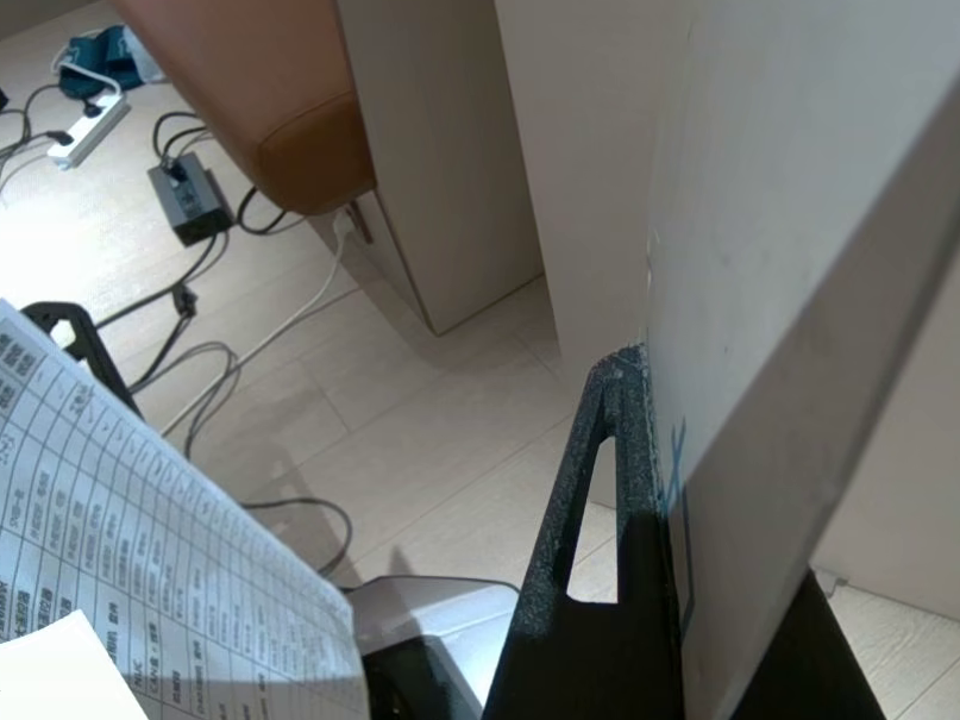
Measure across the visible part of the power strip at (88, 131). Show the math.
Actual span ≈ 22.0 cm
Edges: (56, 164), (122, 98)
Span in pixels = sqrt((122 - 56)^2 + (164 - 98)^2) = 93 px
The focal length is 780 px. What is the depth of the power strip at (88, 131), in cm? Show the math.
Depth = focal length * actual span / span in pixels = 780 * 22.0 / 93 = 184.5 cm
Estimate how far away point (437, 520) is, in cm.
110.8
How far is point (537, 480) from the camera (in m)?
1.13
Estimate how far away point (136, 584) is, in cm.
30.6
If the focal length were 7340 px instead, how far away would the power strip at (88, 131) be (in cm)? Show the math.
Depth = focal length * actual span / span in pixels = 7340 * 22.0 / 93 = 1736.3 cm
